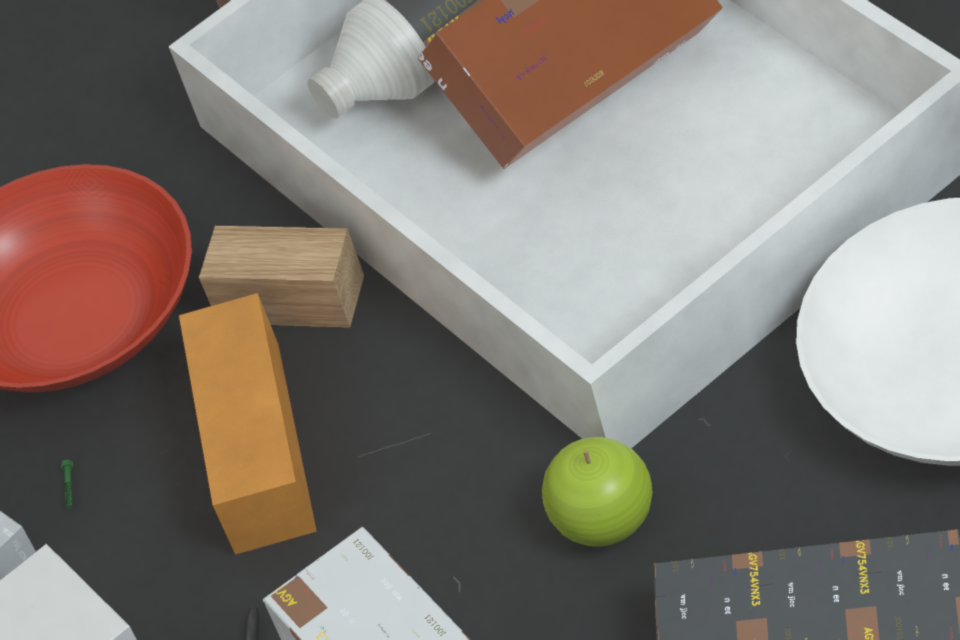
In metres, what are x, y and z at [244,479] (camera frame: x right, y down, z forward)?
(-0.132, 0.089, 1.708)

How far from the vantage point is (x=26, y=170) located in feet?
6.439

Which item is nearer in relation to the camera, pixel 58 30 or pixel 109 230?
pixel 109 230

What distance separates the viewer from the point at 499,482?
5.686 ft

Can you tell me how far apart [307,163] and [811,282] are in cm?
31.6

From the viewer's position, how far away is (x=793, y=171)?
6.005 ft

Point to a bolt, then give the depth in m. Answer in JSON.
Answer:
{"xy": [67, 478], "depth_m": 1.791}

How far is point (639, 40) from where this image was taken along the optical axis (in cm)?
185.5

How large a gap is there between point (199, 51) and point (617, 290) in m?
0.315

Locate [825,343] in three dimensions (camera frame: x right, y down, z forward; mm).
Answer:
(195, 13, 1719)

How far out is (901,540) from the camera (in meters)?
1.602

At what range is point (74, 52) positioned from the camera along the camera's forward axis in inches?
79.62

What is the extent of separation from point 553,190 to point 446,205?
6.7 cm

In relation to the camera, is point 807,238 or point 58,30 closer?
point 807,238

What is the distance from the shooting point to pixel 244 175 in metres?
1.922

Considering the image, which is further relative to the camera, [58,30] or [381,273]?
[58,30]

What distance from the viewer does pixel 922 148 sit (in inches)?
69.46

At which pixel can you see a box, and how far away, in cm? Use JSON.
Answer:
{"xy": [551, 61], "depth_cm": 183.0}

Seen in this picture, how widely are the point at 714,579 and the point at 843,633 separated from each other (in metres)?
0.077
